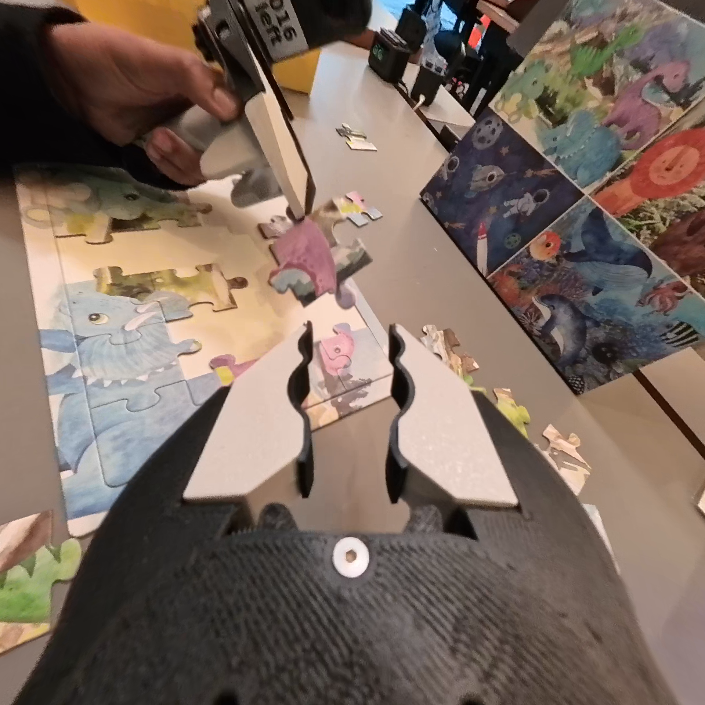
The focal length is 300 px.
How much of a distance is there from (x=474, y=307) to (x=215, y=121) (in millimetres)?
268

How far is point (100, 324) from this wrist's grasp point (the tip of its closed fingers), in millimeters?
160

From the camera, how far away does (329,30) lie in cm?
20.9

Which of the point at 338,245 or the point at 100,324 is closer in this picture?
the point at 338,245

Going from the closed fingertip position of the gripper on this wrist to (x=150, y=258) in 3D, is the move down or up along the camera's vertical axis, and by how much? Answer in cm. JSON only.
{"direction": "up", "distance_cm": 5.5}

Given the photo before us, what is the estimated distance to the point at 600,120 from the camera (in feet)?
0.853

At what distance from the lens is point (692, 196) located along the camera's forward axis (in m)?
0.227

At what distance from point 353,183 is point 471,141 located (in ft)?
0.464

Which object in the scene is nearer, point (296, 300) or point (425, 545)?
point (425, 545)

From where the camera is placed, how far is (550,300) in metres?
0.297

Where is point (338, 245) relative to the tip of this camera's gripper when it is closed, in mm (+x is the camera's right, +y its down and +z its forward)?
(-8, -44, 7)

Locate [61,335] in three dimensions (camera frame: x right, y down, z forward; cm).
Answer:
(-17.1, -1.0, 17.4)

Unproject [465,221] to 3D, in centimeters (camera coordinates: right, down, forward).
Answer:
(13.4, -15.5, 35.1)

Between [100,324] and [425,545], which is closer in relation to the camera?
[425,545]

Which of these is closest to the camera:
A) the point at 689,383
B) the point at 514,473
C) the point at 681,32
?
the point at 514,473

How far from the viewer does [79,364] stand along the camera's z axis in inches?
6.67

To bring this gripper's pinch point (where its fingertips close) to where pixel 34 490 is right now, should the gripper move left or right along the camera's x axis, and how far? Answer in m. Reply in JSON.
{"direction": "left", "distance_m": 0.148}

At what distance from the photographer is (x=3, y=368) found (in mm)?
158

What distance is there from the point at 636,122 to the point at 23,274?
467 mm

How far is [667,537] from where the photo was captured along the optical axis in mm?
235

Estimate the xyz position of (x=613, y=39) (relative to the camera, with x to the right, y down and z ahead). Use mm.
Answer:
(221, -265, 250)

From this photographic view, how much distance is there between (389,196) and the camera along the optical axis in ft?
1.222

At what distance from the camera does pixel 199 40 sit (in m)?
0.219

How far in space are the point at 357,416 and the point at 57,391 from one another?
0.562 ft

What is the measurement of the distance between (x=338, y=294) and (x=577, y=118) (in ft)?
1.002

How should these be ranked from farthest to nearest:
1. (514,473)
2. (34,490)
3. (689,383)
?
(689,383) > (34,490) > (514,473)

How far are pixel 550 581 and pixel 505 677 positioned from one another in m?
0.019
